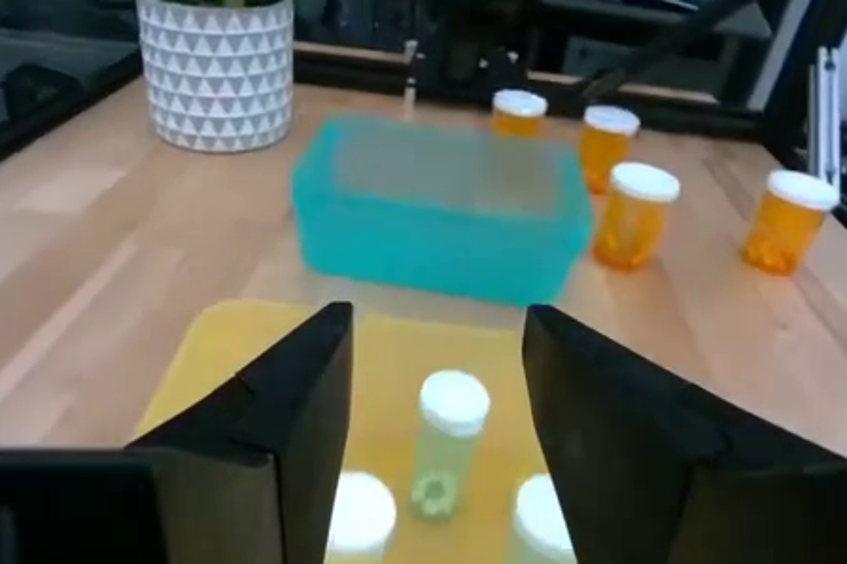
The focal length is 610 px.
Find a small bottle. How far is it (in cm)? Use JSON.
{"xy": [452, 400], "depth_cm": 23.5}
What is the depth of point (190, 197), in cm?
48.0
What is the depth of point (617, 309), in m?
0.404
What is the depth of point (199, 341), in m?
0.259
